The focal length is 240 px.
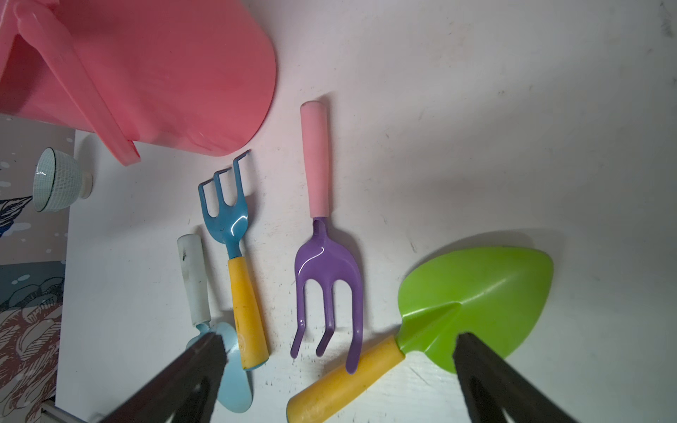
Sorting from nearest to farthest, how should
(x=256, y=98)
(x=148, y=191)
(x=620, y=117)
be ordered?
(x=620, y=117), (x=256, y=98), (x=148, y=191)

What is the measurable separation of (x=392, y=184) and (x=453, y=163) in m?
0.048

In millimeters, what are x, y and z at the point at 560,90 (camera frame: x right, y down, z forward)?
(146, -74, 157)

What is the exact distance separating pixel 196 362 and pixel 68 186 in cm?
57.6

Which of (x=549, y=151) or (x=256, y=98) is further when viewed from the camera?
(x=256, y=98)

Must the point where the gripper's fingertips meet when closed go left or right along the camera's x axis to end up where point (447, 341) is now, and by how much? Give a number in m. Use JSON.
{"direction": "right", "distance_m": 0.077}

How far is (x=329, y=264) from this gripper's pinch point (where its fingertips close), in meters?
0.119

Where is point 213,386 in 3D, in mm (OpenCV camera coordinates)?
(-48, 62, 89)

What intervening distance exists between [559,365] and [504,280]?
0.055 metres

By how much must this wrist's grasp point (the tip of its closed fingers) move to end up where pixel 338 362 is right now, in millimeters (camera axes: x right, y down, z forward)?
(-2, 77, 116)

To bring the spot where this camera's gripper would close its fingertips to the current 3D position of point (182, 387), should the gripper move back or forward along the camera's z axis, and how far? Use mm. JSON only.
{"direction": "back", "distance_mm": 22}

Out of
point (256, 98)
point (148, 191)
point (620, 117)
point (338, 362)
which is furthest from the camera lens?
point (148, 191)

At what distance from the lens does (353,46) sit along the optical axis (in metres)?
0.231

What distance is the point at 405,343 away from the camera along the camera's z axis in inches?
6.91

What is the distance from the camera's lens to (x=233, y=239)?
0.255 metres

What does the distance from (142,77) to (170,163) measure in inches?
9.03

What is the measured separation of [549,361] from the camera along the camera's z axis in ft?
0.487

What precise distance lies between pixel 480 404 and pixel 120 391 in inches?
20.55

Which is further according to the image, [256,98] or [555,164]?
[256,98]

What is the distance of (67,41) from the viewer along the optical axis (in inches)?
4.76

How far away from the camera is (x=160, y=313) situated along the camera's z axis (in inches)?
13.26

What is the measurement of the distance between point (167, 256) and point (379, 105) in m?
0.345

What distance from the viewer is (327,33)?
0.246 meters

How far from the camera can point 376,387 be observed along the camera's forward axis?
0.195m

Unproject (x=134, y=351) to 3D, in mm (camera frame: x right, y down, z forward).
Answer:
(-310, 201, 358)

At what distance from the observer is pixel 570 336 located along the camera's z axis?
14.5cm
